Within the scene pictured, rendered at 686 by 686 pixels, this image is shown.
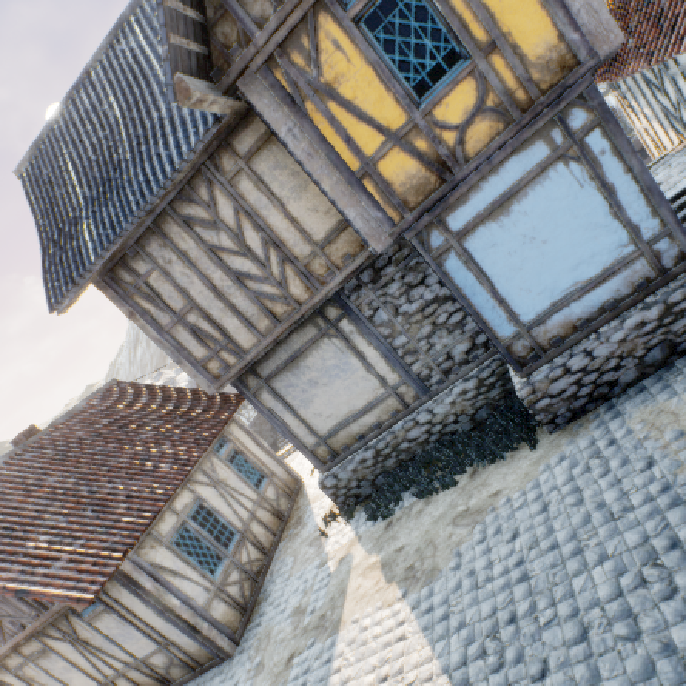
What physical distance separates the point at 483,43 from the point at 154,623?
36.9 ft

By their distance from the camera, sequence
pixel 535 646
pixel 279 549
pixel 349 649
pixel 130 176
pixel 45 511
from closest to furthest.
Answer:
pixel 535 646 → pixel 349 649 → pixel 130 176 → pixel 45 511 → pixel 279 549

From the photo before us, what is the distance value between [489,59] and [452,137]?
989 mm

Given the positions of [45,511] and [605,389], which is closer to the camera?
[605,389]

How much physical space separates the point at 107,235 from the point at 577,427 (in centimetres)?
839

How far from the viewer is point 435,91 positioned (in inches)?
266

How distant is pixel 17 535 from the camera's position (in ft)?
31.5

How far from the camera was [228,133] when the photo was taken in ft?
27.0

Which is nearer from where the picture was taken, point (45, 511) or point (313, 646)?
point (313, 646)

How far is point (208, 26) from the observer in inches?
273

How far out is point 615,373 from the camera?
7253 millimetres

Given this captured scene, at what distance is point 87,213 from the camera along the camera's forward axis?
9.44 metres

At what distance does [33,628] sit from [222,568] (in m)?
3.65

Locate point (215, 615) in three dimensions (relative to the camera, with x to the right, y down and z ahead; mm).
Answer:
(-2594, 5583, 9809)

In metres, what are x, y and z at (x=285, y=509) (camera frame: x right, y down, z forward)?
(-1.56, 4.65, 13.46)

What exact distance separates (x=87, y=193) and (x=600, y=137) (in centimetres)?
871

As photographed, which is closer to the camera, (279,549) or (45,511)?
(45,511)

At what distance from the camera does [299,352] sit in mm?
10015

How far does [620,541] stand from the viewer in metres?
5.28

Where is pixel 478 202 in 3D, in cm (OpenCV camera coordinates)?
(193, -195, 704)

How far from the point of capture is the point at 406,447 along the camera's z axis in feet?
33.4

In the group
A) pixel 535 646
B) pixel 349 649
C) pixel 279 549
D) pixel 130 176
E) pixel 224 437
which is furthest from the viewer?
pixel 224 437

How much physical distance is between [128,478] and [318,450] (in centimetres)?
440
